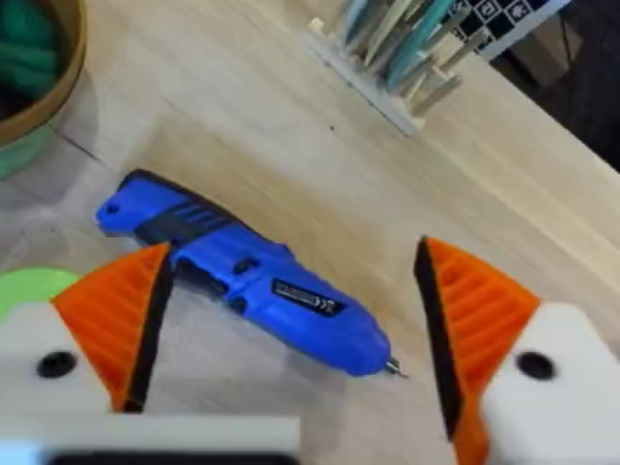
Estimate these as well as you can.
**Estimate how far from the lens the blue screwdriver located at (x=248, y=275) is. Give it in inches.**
12.4 inches

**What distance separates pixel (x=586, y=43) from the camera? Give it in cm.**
224.1 centimetres

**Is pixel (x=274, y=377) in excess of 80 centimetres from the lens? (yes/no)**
No

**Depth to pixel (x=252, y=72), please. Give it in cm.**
40.1 centimetres

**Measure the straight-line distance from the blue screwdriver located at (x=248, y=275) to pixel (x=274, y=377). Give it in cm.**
7.7 centimetres

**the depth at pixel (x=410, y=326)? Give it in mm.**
403 millimetres

